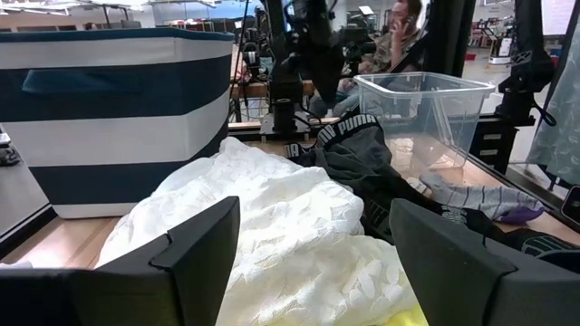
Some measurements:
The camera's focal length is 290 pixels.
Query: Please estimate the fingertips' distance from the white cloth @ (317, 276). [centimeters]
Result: 13.0 centimeters from the fingertips.
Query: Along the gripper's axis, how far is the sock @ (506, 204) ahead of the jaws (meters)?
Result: Approximately 0.266 meters.
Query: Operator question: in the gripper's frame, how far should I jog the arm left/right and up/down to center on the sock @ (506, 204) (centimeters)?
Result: To line the gripper up with the sock @ (506, 204) in its own frame, it should move 28.7 centimeters right and 13.3 centimeters down.
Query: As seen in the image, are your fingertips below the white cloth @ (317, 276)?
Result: No.
